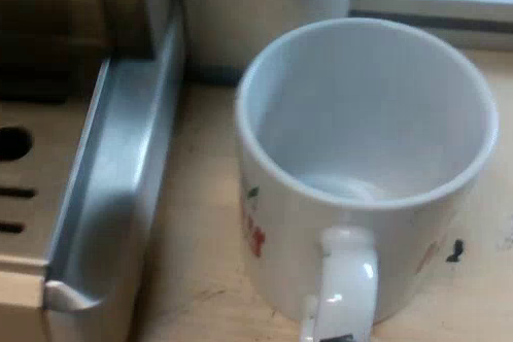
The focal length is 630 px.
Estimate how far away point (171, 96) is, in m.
0.298
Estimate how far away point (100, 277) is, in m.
0.228
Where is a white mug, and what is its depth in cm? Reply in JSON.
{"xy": [358, 151], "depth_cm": 27.3}
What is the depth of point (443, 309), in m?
0.270
